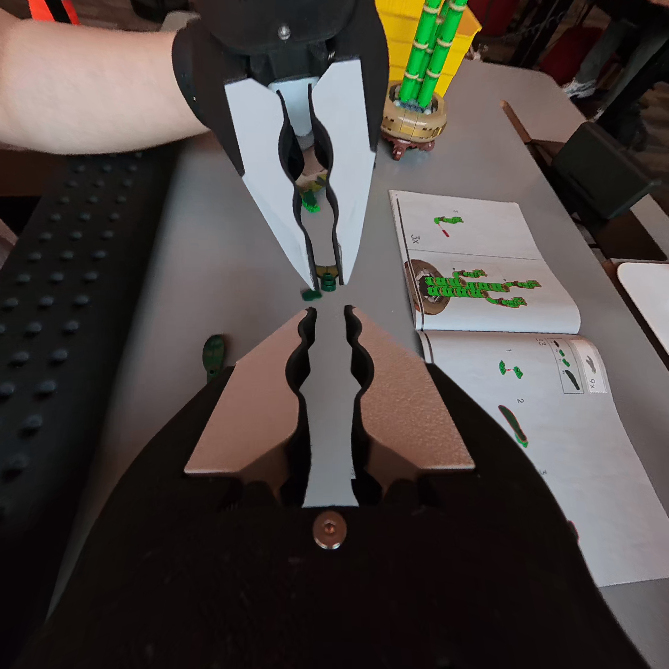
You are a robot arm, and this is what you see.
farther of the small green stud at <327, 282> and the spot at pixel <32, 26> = spot at pixel <32, 26>
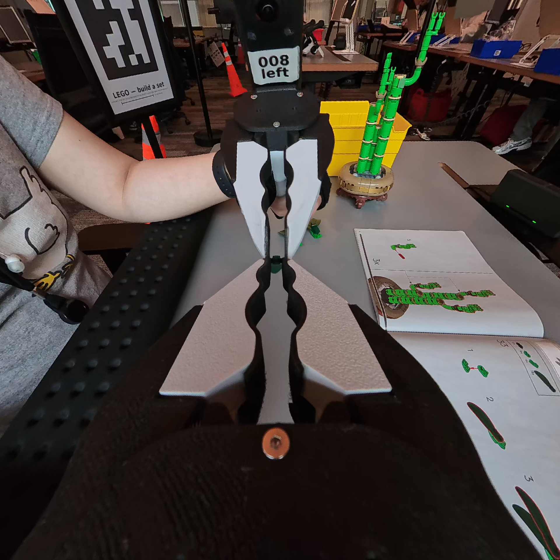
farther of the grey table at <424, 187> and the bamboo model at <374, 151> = grey table
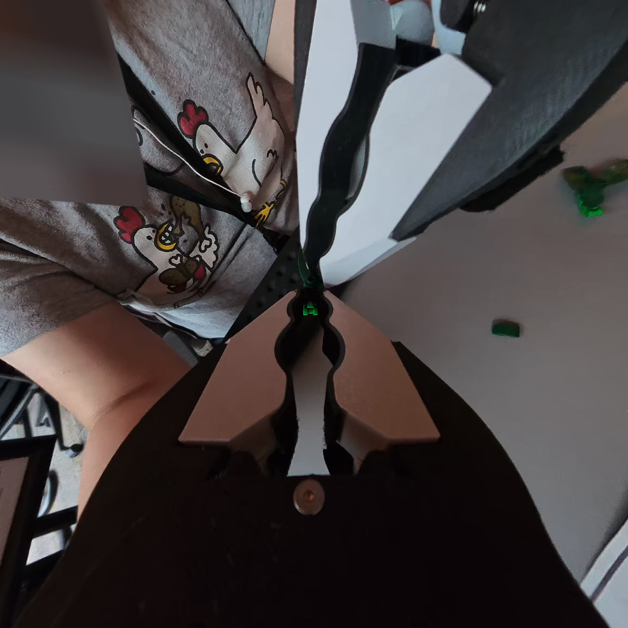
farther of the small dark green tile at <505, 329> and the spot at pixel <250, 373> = small dark green tile at <505, 329>
